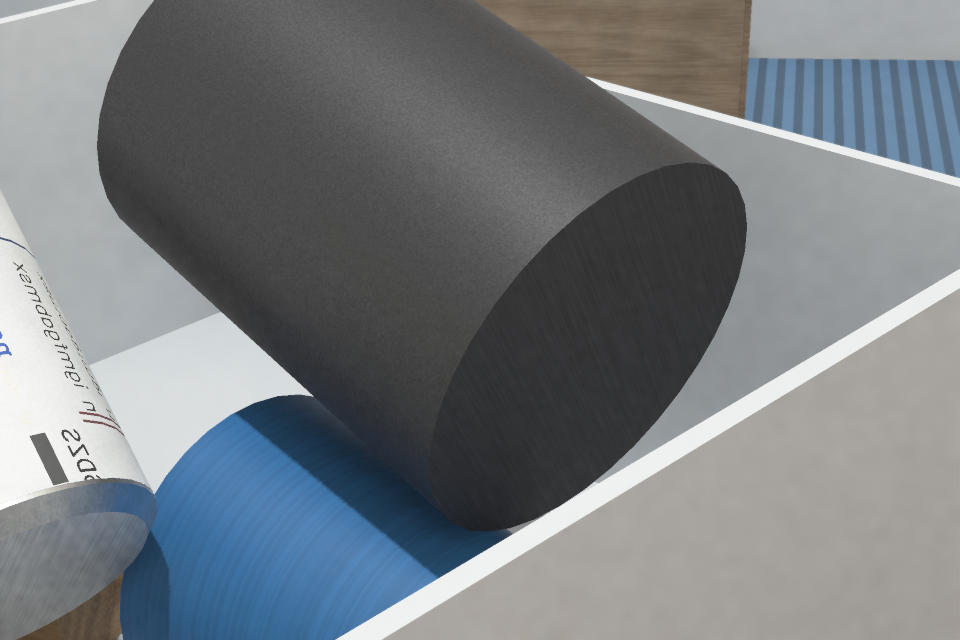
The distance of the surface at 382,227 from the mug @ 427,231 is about 1.0 centimeters.
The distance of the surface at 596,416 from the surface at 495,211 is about 6.5 centimeters.
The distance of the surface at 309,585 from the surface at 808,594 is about 9.8 centimeters.
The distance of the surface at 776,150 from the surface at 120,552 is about 18.0 centimeters.
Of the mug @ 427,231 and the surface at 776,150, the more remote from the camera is the surface at 776,150.
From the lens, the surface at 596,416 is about 36.6 centimeters away.
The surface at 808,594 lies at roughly 33.6 centimeters from the camera.
